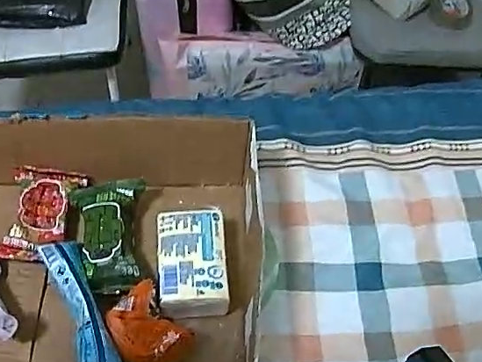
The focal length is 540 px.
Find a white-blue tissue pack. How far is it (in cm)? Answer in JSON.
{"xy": [194, 260], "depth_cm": 48.1}
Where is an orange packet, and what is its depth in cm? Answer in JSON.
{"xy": [148, 335], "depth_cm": 45.1}
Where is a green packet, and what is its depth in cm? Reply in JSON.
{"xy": [106, 229], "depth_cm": 50.8}
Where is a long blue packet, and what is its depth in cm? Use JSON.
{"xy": [87, 315], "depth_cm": 44.4}
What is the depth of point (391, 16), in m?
1.152
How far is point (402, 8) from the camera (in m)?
1.120
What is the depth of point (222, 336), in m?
0.487
